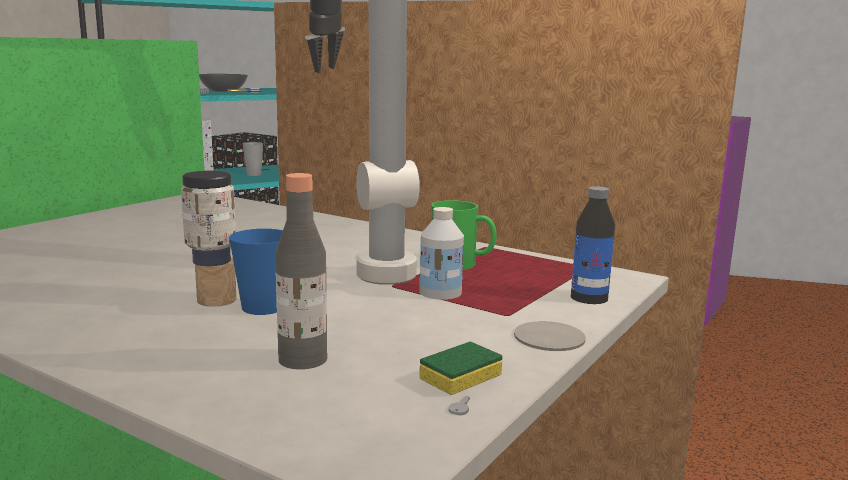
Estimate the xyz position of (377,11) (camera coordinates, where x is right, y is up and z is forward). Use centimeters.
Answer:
(-7.0, 34.6, 110.5)

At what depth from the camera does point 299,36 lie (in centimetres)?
199.2

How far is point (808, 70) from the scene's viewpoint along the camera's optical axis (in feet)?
13.451

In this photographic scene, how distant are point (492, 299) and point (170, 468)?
1242mm

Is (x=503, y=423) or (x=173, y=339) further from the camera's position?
(x=173, y=339)

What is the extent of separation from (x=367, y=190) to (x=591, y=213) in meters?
0.348

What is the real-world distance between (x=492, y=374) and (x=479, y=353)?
29mm

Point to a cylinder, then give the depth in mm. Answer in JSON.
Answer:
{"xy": [216, 284], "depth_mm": 1069}

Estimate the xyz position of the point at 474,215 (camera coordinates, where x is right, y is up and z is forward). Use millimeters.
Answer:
(88, 42, 1266)

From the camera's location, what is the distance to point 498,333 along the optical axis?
3.290 feet

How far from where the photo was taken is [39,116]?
149.7cm

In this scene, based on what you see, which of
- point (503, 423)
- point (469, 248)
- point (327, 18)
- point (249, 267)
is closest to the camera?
point (503, 423)

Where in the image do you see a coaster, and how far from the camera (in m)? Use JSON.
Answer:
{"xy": [549, 336], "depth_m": 0.986}

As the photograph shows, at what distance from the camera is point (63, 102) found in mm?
1535

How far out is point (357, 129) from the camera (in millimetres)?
1950

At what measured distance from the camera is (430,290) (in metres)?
1.127

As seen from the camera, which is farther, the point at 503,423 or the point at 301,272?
the point at 301,272

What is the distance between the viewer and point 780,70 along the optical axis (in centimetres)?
413.2

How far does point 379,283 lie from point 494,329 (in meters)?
0.247
